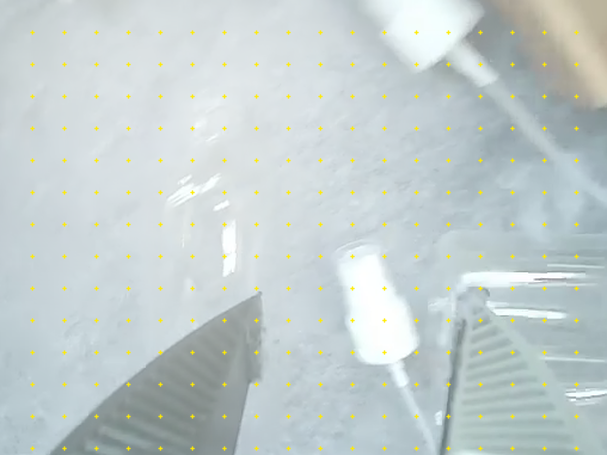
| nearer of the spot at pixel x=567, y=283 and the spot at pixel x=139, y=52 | The spot at pixel x=139, y=52 |
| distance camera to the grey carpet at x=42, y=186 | 18.7 cm |
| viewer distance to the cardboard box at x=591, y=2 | 16.6 cm |
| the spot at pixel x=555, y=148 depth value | 18.6 cm |
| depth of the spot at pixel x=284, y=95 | 17.7 cm |
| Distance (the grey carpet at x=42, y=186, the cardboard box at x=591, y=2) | 18.7 cm |
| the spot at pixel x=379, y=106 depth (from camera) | 17.9 cm |
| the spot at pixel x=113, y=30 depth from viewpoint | 16.8 cm |
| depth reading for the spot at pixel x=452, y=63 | 17.4 cm |
